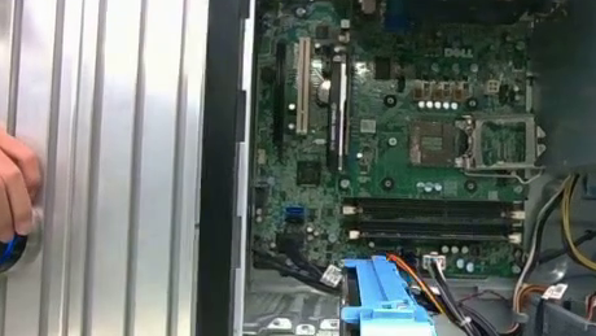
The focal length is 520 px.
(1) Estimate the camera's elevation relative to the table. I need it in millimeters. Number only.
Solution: 476
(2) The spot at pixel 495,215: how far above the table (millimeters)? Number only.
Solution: 17
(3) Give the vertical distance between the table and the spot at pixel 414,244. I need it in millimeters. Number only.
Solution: 21
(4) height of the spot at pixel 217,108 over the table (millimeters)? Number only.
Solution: 173
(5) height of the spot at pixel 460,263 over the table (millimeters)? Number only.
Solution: 20
